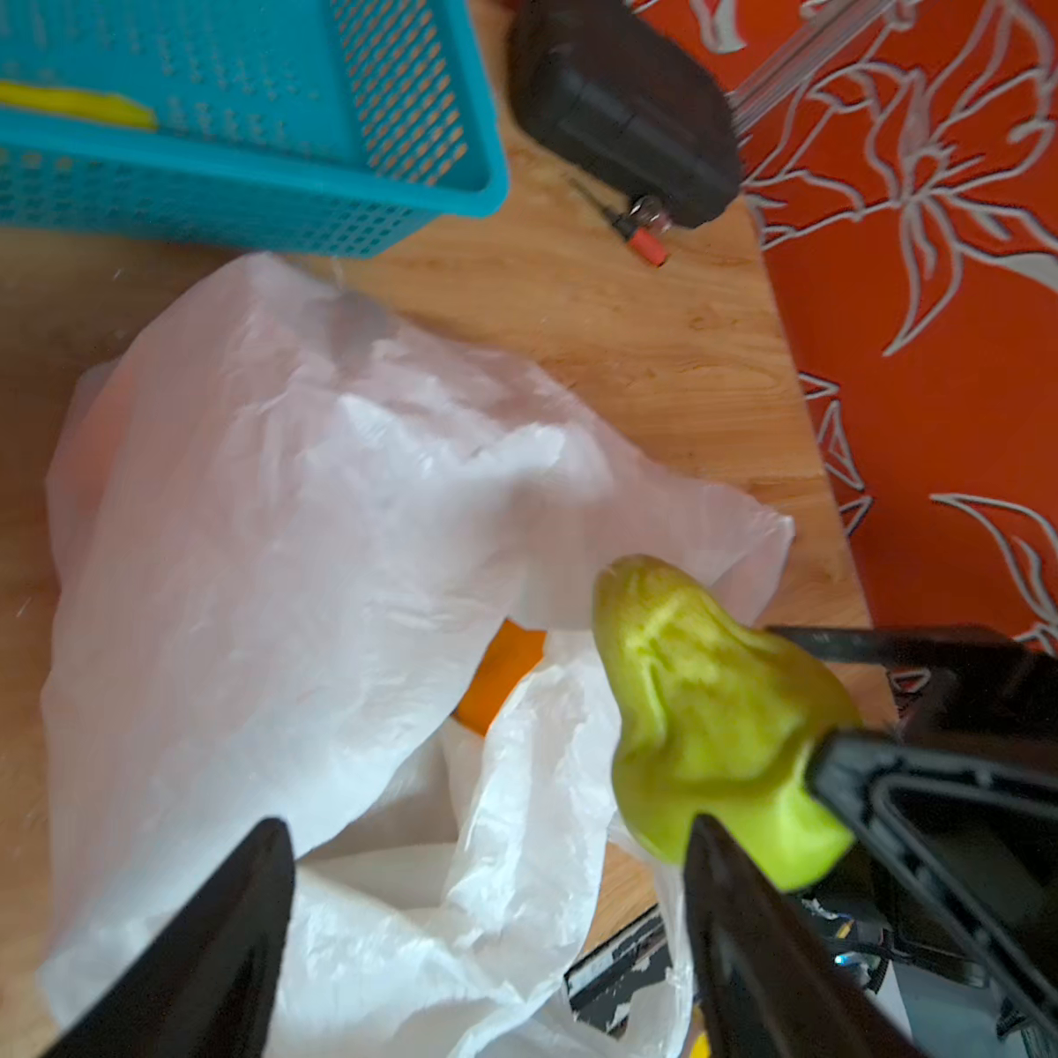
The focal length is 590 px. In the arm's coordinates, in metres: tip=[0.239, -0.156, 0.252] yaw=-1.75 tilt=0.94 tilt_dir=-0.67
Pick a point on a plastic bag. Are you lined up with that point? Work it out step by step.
Plastic bag: pixel (326, 487)
Where the gripper would land if lowered vertically: (295, 795)
Offset right in the picture ≈ -0.002 m
Offset up in the picture ≈ 0.085 m
Picture right, in the arm's axes = (cos(yaw), sin(yaw)) = (cos(-1.75), sin(-1.75)) = (-0.178, -0.984)
Picture up, in the arm's axes = (-sin(yaw), cos(yaw)) = (0.984, -0.178)
Move = offset right * picture right + offset up * picture up = -0.002 * (-0.178, -0.984) + 0.085 * (0.984, -0.178) = (0.084, -0.013) m
Target = tip + move = (0.239, -0.156) + (0.084, -0.013) = (0.323, -0.169) m
Distance to move = sqrt(0.084^2 + (-0.013)^2) = 0.085 m
Lined up (within 0.02 m)? 0.085 >= 0.02, so no
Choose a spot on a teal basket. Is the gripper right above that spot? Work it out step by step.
Teal basket: pixel (326, 137)
Where the gripper would land if lowered vertically: (295, 795)
Offset right in the picture ≈ 0.022 m
Offset up in the picture ≈ 0.368 m
Picture right, in the arm's axes = (cos(yaw), sin(yaw)) = (cos(-1.75), sin(-1.75)) = (-0.178, -0.984)
Picture up, in the arm's axes = (-sin(yaw), cos(yaw)) = (0.984, -0.178)
Move = offset right * picture right + offset up * picture up = 0.022 * (-0.178, -0.984) + 0.368 * (0.984, -0.178) = (0.358, -0.087) m
Target = tip + move = (0.239, -0.156) + (0.358, -0.087) = (0.597, -0.243) m
Distance to move = sqrt(0.358^2 + (-0.087)^2) = 0.368 m
Lined up (within 0.02 m)? 0.368 >= 0.02, so no
